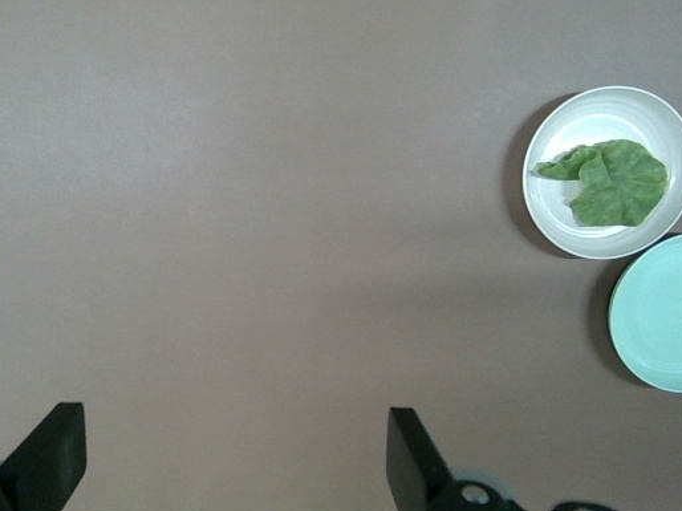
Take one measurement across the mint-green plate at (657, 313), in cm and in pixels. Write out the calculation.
True size ≈ 16.6 cm
Edges: (648, 250), (648, 384)
Apparent size = 384 - 250 = 134 px
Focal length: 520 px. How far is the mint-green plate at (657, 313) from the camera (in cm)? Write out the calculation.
Depth = focal length × true size / apparent size = 520 × 16.6 / 134 = 64.4 cm
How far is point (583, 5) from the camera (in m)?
0.58
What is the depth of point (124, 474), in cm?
67.7
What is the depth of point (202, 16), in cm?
59.2
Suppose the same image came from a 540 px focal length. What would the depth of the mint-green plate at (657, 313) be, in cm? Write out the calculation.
Depth = focal length × true size / apparent size = 540 × 16.6 / 134 = 66.9 cm
